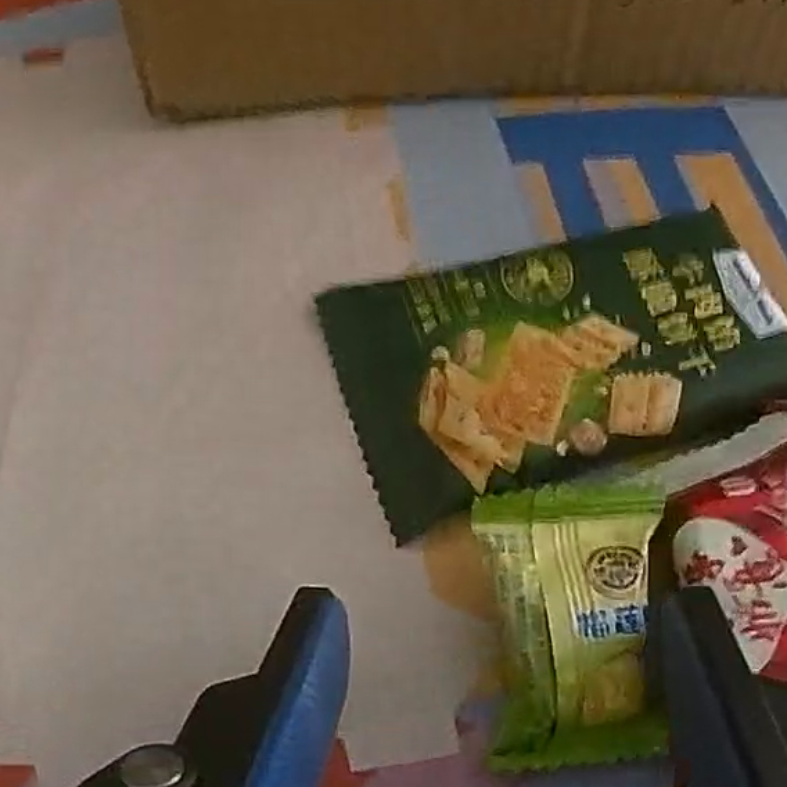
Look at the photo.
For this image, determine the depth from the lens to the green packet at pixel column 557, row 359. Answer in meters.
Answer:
Somewhere near 0.152 meters.
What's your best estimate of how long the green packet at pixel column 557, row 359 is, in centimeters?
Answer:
Estimated 8.3 centimeters.
